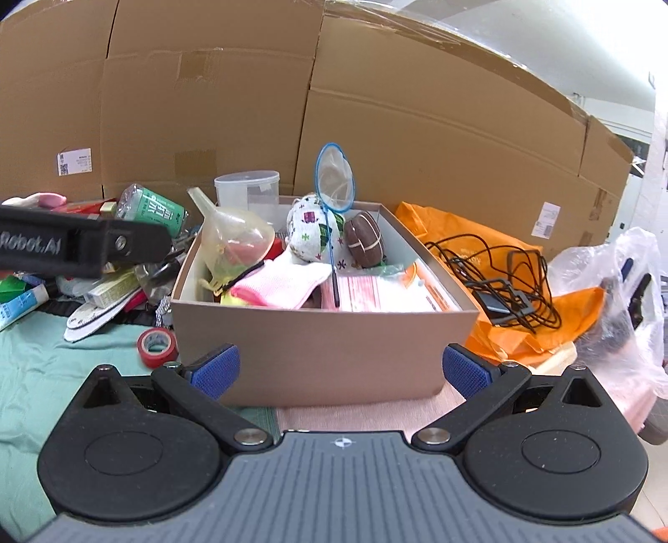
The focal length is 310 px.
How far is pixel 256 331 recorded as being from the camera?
23.5 cm

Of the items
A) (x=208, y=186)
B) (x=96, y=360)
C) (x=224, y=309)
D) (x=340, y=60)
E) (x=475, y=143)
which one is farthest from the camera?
(x=475, y=143)

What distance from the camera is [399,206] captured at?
0.544m

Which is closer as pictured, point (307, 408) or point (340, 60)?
point (307, 408)

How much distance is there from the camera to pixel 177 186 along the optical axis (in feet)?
1.466

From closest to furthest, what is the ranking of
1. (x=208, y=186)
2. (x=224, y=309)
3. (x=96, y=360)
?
(x=224, y=309), (x=96, y=360), (x=208, y=186)

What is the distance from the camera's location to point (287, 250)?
349 mm

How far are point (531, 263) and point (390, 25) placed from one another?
0.531 metres

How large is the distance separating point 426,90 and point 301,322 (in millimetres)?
455

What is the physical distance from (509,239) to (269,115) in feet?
1.666

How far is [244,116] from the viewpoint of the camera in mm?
425

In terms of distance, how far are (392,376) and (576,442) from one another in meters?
0.259

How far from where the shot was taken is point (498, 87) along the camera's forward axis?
1.573 ft

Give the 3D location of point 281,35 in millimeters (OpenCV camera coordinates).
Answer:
(-94, -358, 370)

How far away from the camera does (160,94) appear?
363 mm

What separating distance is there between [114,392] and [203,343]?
0.177m

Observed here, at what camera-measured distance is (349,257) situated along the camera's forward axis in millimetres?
380

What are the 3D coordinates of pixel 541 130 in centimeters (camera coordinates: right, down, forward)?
(44.2, -31.3, 53.9)

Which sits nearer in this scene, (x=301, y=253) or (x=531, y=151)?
(x=301, y=253)

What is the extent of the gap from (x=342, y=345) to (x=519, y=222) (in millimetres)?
594

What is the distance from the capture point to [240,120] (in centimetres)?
42.6

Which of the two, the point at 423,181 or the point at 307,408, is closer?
the point at 307,408

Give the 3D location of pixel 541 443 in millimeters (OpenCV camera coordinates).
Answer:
(40, 35, 46)
